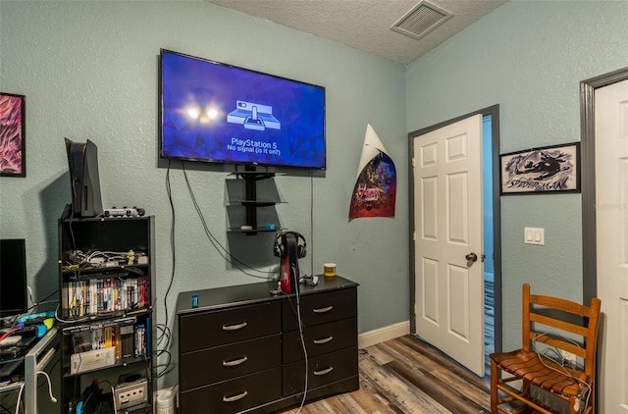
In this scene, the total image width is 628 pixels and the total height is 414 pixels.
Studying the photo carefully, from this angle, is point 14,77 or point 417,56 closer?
point 14,77

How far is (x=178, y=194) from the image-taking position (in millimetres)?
1999

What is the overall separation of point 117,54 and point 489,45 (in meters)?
2.76

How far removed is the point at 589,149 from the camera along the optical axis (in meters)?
1.70

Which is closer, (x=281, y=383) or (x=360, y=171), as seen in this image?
(x=281, y=383)

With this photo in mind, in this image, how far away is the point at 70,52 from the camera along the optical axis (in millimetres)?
1732

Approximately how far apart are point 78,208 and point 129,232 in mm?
395

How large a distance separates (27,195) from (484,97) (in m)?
3.24

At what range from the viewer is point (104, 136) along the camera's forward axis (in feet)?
5.93

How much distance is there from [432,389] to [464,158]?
1.84m

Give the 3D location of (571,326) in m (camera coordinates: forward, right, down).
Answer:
(1.67, 1.55, 0.72)

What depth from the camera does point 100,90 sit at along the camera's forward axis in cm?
180

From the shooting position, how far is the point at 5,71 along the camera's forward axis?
160 cm

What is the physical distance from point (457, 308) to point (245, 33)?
2.91m

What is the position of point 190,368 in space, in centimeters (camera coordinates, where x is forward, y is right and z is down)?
(164, -72, 95)

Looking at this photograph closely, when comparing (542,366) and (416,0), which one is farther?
(416,0)

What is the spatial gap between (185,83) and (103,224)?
1079 millimetres

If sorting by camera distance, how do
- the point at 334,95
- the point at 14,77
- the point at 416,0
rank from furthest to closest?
the point at 334,95
the point at 416,0
the point at 14,77

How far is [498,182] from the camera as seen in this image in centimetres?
217

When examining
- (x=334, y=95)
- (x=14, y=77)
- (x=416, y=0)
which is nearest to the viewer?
(x=14, y=77)

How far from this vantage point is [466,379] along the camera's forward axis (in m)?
2.21

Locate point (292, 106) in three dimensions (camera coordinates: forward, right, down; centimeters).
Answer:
(232, -18, -84)

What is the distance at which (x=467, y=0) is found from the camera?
209cm
